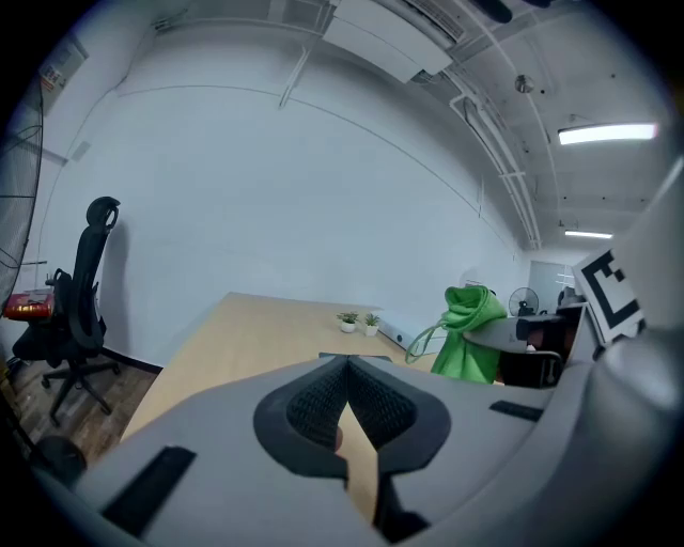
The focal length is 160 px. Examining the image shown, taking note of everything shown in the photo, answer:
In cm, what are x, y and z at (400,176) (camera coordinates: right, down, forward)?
(49.6, -87.6, 126.5)

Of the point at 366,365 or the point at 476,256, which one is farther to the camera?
the point at 476,256

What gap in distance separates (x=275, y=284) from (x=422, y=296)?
1.320m

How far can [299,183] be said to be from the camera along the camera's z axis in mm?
965

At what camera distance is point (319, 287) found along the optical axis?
3.541 feet

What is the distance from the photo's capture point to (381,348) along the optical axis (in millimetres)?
549

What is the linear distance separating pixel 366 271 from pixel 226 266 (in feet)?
3.115

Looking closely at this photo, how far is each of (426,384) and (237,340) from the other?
504 millimetres

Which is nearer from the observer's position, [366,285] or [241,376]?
[241,376]

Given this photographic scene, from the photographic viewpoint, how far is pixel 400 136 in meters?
1.228

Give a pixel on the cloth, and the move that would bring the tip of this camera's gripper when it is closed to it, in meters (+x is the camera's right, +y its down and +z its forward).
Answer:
[460, 359], offset (0.127, 0.046, 0.043)

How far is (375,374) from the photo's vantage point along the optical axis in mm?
80

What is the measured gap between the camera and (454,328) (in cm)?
14.5

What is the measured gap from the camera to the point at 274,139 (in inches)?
33.69

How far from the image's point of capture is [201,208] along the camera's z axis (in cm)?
75.7

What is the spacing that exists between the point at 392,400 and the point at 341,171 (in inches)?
50.86

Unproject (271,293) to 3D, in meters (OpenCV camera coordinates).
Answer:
(-0.457, 0.115, 0.965)

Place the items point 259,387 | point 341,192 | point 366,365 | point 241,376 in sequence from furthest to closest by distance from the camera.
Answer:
1. point 341,192
2. point 241,376
3. point 366,365
4. point 259,387
